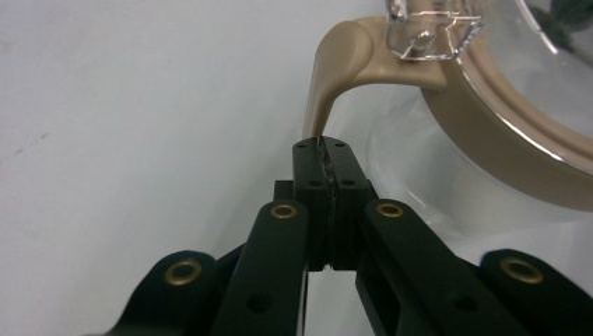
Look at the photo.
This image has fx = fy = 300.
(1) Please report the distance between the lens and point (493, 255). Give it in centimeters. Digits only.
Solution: 6.2
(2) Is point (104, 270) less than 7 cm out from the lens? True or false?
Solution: false
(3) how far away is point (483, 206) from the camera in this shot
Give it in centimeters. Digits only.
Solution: 14.8
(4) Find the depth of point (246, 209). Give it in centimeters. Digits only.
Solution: 14.8
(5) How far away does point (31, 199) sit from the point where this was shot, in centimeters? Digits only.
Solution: 15.1
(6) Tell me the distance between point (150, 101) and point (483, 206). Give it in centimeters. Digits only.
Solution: 18.3
